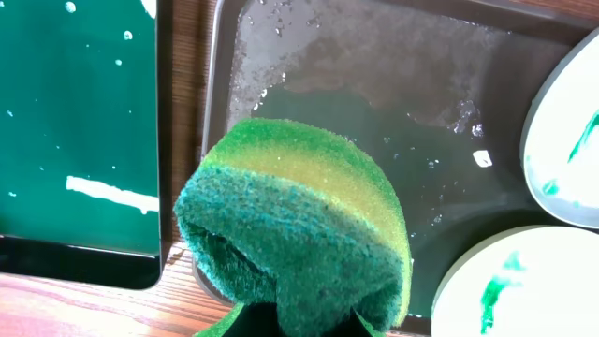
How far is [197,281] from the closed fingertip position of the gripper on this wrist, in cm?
23.4

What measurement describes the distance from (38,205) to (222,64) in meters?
0.216

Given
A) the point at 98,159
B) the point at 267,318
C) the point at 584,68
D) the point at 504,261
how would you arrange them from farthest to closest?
1. the point at 504,261
2. the point at 98,159
3. the point at 584,68
4. the point at 267,318

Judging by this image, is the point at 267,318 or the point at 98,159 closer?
the point at 267,318

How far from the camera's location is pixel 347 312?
0.065 meters

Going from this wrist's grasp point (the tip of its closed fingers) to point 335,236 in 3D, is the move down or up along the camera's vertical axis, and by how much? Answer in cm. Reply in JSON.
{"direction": "up", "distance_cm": 1.8}

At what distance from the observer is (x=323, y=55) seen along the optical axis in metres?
0.223

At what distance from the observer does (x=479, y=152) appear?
24.8 centimetres

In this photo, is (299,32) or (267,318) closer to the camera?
(267,318)

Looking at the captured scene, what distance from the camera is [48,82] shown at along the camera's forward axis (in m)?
0.232

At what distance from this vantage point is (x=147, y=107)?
237 millimetres

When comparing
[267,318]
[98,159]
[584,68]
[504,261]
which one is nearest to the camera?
[267,318]

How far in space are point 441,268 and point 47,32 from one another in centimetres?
38.1

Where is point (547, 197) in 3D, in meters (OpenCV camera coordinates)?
(0.209, 0.024, 0.253)

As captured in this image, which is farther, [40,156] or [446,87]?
[40,156]

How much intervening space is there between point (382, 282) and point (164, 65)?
0.211 meters

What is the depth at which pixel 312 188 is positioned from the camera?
0.230 feet

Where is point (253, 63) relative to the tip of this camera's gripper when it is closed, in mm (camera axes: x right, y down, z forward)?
(-34, -112, 130)

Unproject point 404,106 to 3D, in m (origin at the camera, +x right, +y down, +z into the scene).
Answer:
(0.081, -0.049, 0.235)

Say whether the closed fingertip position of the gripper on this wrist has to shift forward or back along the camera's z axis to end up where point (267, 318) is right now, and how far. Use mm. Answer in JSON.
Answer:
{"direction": "back", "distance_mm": 33}

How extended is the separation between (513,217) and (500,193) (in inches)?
1.17

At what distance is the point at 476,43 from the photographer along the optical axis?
21.8 centimetres

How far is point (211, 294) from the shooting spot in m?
0.300

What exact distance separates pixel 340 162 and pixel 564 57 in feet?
0.701

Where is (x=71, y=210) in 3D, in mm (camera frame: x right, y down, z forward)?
(-207, 37, 272)

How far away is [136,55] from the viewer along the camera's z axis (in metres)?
0.223
